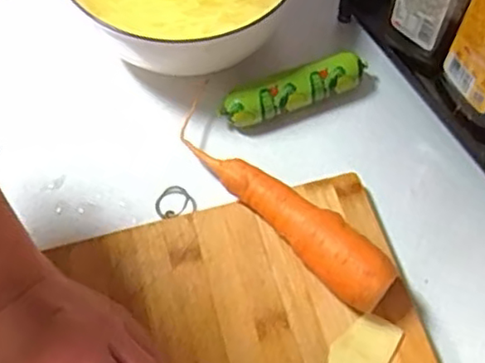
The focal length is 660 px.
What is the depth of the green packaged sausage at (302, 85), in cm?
54.6
